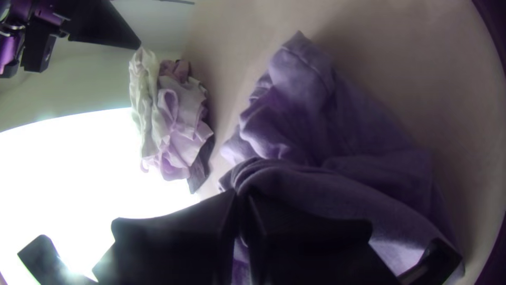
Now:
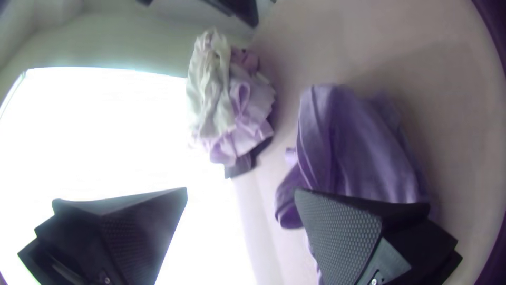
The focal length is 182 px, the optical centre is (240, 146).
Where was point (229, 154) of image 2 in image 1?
[179, 166]
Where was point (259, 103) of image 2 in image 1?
[188, 105]
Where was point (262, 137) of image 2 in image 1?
[201, 139]
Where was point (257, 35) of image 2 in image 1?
[186, 42]
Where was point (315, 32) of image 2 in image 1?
[227, 15]
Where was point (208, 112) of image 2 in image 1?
[145, 129]
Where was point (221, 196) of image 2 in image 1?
hidden
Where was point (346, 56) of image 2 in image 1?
[257, 24]
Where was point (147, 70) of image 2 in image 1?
[102, 107]
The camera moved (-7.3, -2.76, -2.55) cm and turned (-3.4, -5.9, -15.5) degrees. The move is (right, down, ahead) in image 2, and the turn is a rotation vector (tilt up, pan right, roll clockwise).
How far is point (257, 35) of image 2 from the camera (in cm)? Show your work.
Same point in image 1: (186, 42)
Lens distortion: too large to triangulate
Depth ≈ 46.0 cm
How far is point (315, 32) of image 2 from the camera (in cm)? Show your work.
Same point in image 1: (227, 15)
Lens distortion: too large to triangulate
Depth ≈ 27.5 cm
